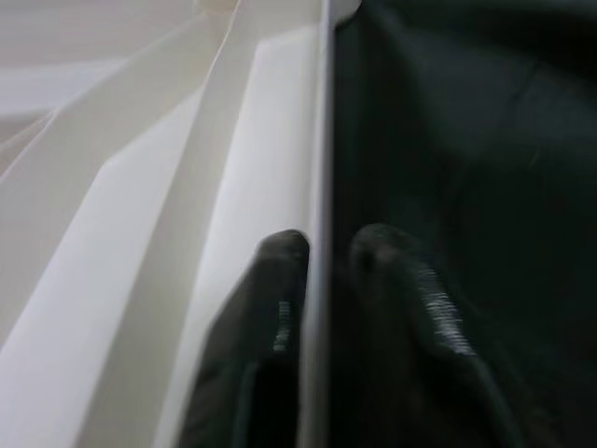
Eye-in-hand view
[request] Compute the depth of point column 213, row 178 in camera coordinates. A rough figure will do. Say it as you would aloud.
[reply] sixteen centimetres
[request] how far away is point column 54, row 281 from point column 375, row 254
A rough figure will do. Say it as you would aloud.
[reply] twelve centimetres
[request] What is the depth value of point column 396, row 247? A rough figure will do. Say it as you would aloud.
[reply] eight centimetres
